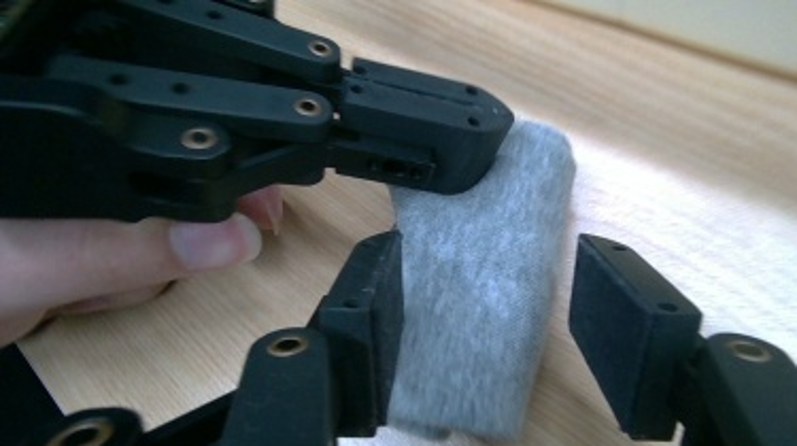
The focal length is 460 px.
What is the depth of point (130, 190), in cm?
8.7
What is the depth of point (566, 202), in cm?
12.5
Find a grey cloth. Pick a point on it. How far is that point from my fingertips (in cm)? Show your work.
Where the fingertips would meet: pixel (486, 290), depth ≈ 11.2 cm
Grey cloth: pixel (483, 234), depth ≈ 11.4 cm
Forward = object depth − fingertip depth = 11.4 − 11.2 = 0.2 cm
Right of the fingertips ≈ 0.0 cm
Down from the fingertips ≈ -1.4 cm
Total distance = √(forward² + right² + down²) = √(0.2² + 0.0² + (-1.4)²) = 1.4 cm
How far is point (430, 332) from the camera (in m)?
0.103
